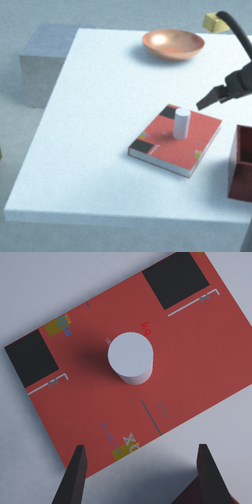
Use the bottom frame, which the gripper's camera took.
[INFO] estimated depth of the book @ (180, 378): 0.235 meters
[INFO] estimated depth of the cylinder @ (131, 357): 0.182 meters
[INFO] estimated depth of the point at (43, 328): 0.250 meters
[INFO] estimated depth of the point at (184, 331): 0.239 meters
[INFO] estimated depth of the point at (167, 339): 0.240 meters
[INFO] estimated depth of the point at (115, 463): 0.253 meters
